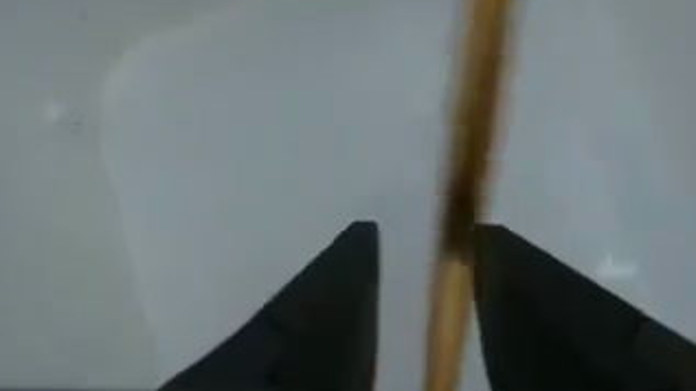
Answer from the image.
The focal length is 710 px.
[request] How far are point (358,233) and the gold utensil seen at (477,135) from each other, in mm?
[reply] 73
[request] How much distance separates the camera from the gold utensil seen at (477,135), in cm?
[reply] 16.5
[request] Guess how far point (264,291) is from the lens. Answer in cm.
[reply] 17.0
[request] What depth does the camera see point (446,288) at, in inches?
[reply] 6.4
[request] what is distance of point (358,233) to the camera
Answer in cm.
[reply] 10.1
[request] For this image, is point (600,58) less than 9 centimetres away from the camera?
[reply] no
